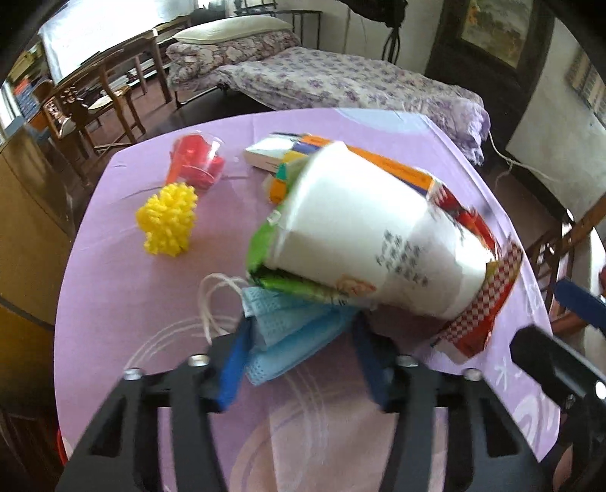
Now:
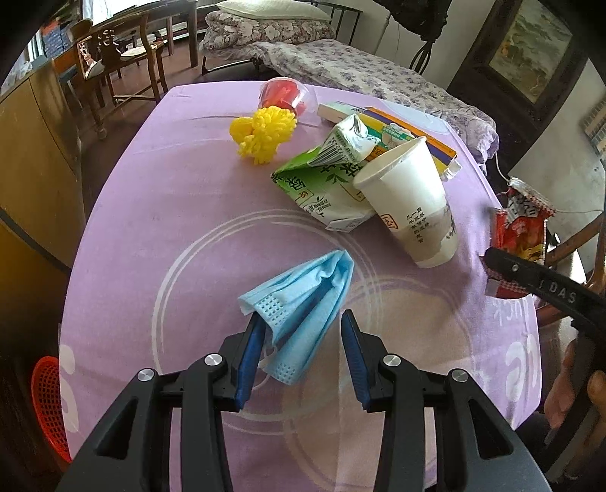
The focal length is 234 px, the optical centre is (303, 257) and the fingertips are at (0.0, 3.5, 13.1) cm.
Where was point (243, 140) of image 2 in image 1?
[146, 238]
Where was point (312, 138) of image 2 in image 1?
[240, 198]
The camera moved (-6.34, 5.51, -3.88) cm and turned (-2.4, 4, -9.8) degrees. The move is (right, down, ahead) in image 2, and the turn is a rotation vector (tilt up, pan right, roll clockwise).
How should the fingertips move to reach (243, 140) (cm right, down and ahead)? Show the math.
Same point in image 1: (146, 238)
Lens distortion: too large to triangulate
Depth by eye ≈ 16.8 cm
Right of the camera ≈ -4.9 cm
Down from the camera ≈ -9.5 cm
Offset = (right, down, depth) - fingertips = (-4.9, -9.5, 16.8) - (0.0, 3.5, 13.1) = (-4.9, -13.0, 3.7) cm
Would the fingertips close on that exact spot? no
